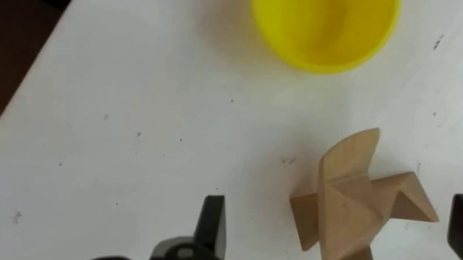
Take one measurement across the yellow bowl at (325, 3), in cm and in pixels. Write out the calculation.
Actual size ≈ 5.7 cm
Opposite edges: (252, 9), (400, 9)
Size in the image = 400 − 252 = 148 px
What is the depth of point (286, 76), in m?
0.20
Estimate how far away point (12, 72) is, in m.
1.06
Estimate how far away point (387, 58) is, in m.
0.20
